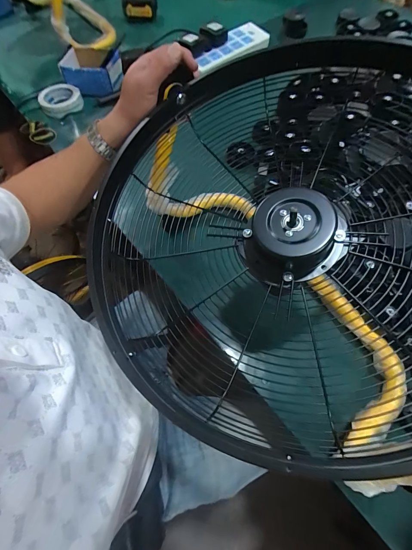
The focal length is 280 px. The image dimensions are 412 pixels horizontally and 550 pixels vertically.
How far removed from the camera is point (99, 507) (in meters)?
0.213

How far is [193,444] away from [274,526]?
2.434 ft

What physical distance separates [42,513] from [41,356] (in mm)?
105

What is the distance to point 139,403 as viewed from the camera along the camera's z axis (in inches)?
14.29

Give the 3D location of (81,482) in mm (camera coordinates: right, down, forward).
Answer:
(-96, 159, 214)

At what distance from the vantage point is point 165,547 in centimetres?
101.3

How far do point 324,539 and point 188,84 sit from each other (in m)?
1.234

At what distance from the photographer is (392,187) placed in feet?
1.957

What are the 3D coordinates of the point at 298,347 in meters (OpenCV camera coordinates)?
(0.139, 0.109, 0.422)

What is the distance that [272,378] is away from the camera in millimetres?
409

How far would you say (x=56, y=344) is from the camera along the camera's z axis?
0.848 feet

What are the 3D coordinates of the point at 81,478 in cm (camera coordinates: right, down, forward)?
(-9.6, 15.7, 21.7)

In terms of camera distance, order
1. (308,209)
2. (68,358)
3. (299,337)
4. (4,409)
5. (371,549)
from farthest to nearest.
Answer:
(371,549), (299,337), (308,209), (68,358), (4,409)

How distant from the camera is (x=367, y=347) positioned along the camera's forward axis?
1.433 ft

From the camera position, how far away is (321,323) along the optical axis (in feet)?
1.452

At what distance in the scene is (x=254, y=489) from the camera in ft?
3.325

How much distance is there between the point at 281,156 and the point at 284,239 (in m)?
0.426

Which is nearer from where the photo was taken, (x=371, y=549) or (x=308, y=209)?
(x=308, y=209)

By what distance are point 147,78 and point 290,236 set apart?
268mm

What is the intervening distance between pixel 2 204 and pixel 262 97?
38.6cm

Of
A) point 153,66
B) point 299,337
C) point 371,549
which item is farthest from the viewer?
point 371,549

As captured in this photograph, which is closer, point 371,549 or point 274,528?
point 371,549

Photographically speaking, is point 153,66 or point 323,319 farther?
point 323,319
